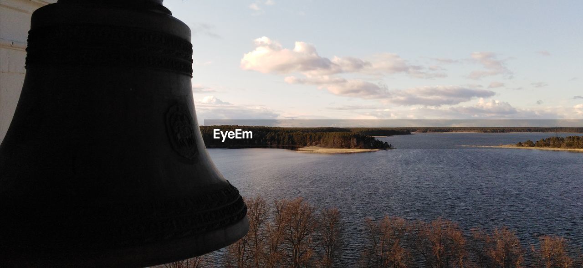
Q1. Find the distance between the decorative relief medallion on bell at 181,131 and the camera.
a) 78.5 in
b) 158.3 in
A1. a

